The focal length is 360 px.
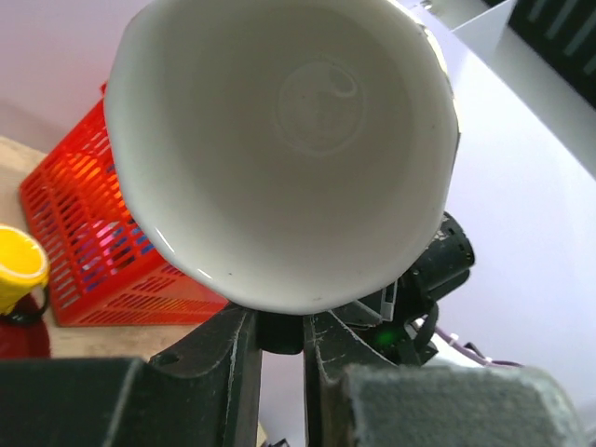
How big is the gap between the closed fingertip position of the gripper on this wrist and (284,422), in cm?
84.2

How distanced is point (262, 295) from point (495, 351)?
2.734 ft

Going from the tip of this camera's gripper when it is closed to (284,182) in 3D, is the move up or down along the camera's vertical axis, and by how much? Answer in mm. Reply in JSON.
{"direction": "up", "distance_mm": 37}

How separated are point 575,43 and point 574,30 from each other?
0.080 meters

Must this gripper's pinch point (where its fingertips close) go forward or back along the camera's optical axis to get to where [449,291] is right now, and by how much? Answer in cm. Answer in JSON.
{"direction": "forward", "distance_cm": 16.9}

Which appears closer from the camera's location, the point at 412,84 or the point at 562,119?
the point at 412,84

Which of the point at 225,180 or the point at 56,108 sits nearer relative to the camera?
the point at 225,180

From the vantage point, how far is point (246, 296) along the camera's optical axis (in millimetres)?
95

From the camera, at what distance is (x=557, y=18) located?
7.153ft

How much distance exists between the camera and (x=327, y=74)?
3.92 inches

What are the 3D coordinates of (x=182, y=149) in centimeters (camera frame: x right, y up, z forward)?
(-3.3, 2.1, 9.7)

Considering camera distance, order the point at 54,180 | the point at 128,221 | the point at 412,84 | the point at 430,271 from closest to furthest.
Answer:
the point at 412,84 → the point at 430,271 → the point at 128,221 → the point at 54,180

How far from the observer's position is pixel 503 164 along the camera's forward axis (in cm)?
81.5

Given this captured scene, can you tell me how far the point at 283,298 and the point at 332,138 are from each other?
0.049m

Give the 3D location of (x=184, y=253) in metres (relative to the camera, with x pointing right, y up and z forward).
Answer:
(-0.031, -0.007, 0.094)

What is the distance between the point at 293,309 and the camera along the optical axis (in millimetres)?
95

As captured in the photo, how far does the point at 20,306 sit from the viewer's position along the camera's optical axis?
0.433 m

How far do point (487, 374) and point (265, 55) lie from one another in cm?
9.0

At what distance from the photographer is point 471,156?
2.714ft

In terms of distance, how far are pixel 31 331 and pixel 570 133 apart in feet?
8.500

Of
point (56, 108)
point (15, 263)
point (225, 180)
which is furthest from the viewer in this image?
point (56, 108)

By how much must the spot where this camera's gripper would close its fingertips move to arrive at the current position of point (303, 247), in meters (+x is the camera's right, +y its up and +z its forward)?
(0.008, 0.019, -0.046)

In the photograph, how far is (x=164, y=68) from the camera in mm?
87

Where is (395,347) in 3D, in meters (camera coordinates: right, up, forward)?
(0.078, -0.103, 0.308)

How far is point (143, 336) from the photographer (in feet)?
2.113

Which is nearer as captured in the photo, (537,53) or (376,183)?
(376,183)

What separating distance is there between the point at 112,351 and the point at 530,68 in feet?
8.517
